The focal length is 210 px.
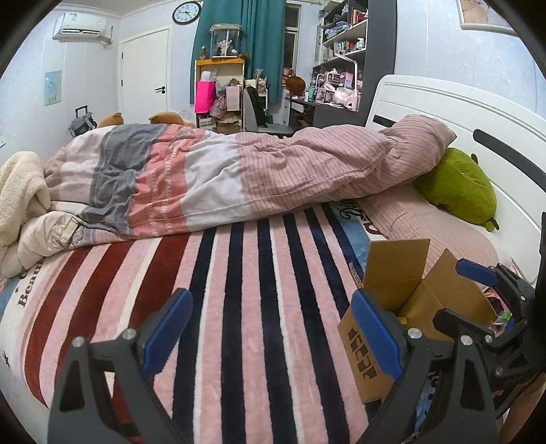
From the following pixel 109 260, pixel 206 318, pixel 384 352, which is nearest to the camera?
pixel 384 352

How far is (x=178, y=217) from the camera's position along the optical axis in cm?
47.2

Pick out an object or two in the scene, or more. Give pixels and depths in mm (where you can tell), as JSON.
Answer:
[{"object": "box", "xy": [386, 294], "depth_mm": 284}, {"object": "striped blanket", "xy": [239, 290], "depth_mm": 375}, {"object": "rumpled duvet", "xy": [222, 171], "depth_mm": 506}, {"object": "white headboard", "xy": [444, 113]}]

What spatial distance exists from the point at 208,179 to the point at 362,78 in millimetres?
1362

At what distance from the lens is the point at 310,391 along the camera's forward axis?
0.232 meters

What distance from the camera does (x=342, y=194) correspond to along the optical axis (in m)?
0.573

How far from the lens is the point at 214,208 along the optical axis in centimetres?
48.8

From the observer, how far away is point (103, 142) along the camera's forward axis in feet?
1.472

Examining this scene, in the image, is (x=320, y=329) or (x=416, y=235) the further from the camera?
(x=416, y=235)

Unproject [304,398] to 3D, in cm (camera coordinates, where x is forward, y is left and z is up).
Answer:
(22.3, -4.6, -23.6)

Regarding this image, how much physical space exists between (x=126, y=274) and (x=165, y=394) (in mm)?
269

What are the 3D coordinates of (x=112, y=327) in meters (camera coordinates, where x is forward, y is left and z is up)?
(0.261, 0.283, -0.171)

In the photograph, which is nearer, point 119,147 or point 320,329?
point 320,329

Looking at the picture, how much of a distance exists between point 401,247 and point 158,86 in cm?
325.0

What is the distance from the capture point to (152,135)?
535 millimetres

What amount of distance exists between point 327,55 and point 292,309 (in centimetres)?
236.9

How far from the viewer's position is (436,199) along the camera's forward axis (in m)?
0.529

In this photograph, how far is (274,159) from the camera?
0.516 meters
